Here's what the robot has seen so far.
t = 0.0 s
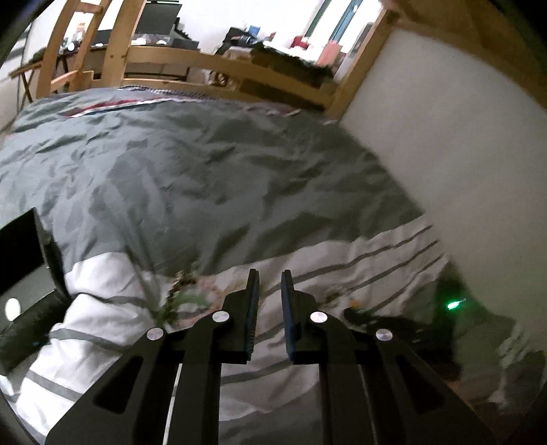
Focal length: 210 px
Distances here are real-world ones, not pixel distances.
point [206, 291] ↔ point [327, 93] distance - 43.8 inches.
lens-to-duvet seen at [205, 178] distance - 14.0 inches.
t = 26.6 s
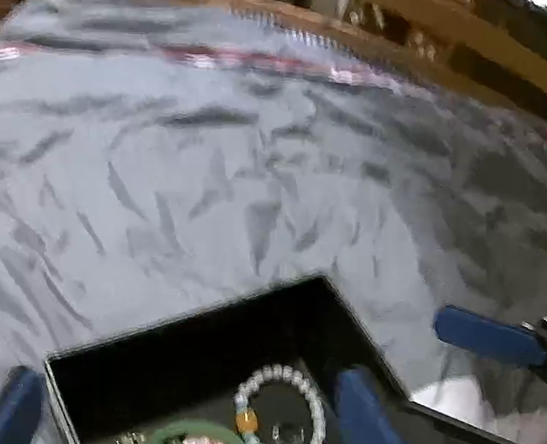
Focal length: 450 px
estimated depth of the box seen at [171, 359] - 9.3 inches.
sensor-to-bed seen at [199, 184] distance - 15.7 inches.
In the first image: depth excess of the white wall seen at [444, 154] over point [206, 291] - 13.9 inches.
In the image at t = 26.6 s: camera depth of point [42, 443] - 7.7 inches.
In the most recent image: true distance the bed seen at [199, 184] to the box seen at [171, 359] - 7.8 inches.
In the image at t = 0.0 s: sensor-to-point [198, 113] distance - 18.2 inches.
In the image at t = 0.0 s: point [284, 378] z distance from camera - 7.3 inches.
